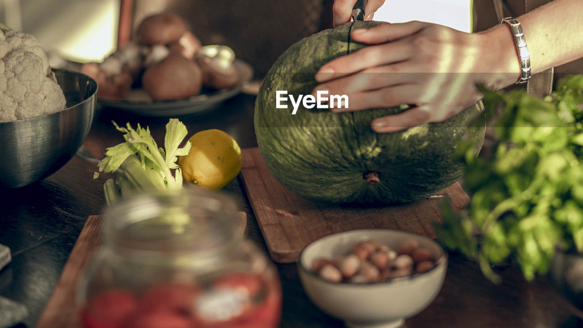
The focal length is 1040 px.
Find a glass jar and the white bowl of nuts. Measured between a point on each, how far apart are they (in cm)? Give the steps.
Glass jar: pixel (179, 276), depth ≈ 80.9 cm
White bowl of nuts: pixel (373, 275), depth ≈ 90.5 cm
Difference across the image ≈ 15.1 cm
Depth difference = 90.5 - 80.9 = 9.6 cm
Straight-line distance = sqrt(difference across the image^2 + depth difference^2) = sqrt(15.1^2 + 9.6^2) = 17.9 cm
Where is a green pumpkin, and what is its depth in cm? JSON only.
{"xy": [351, 137], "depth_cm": 112.4}
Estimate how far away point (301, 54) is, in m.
1.16
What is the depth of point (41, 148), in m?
1.17
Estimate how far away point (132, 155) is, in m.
1.18
